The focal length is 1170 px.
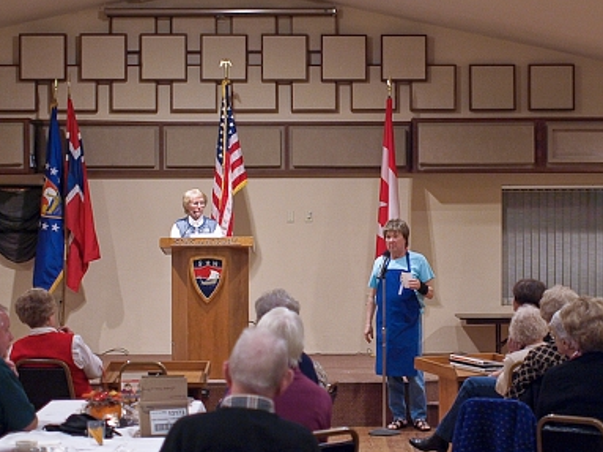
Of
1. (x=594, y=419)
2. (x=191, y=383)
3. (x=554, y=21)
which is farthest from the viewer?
(x=554, y=21)

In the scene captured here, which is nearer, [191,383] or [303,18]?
[191,383]

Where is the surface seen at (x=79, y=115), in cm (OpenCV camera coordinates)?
(-209, -104, 1130)

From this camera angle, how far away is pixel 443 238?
1114 centimetres

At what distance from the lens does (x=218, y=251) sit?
8.85 m

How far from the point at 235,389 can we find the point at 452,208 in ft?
26.0

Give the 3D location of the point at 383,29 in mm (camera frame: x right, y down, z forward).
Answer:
(784, -1879, 11219)

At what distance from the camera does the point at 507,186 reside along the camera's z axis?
11100 millimetres

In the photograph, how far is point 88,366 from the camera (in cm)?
608

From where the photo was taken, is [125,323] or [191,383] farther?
[125,323]

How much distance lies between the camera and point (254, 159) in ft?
36.5

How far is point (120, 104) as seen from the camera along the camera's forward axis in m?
11.3

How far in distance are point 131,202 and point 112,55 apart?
139cm

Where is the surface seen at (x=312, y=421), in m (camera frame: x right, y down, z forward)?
(0.04, 0.71, 4.24)

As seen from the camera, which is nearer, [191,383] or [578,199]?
[191,383]

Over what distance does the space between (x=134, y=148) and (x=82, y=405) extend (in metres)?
6.05

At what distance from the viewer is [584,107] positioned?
11041 millimetres

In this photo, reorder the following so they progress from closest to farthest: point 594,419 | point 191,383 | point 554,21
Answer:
point 594,419 → point 191,383 → point 554,21

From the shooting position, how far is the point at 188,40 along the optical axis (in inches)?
444

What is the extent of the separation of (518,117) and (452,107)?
2.09 feet

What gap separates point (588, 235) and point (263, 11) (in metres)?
3.74

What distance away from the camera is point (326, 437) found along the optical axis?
414 centimetres

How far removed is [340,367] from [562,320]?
6.01 metres
